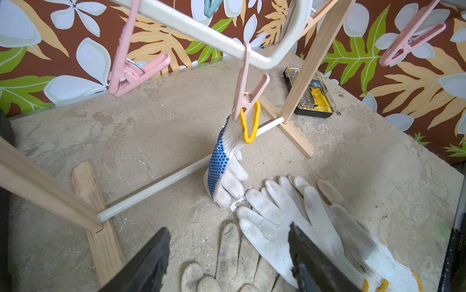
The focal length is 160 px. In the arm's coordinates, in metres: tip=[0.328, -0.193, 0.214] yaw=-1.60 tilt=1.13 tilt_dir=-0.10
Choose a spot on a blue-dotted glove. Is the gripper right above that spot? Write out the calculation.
Blue-dotted glove: at (224, 163)
Where the gripper would land: (212, 262)
Offset right in the image ≈ 0.001 m
Offset up in the image ≈ 0.089 m
Image right, in the arm's axes = (cos(yaw), sin(yaw)) = (cos(-1.60), sin(-1.60)) = (-0.029, -1.000)
Image up, in the arm's axes = (-sin(yaw), cos(yaw)) = (1.000, -0.029)
Move = offset right * image right + offset up * image up = 0.001 * (-0.029, -1.000) + 0.089 * (1.000, -0.029) = (0.089, -0.004) m
Target = tip + move = (0.328, -0.193) + (0.089, -0.004) = (0.417, -0.197) m
Distance to move = sqrt(0.089^2 + (-0.004)^2) = 0.089 m
Lined up (within 0.02 m)? 0.089 >= 0.02, so no
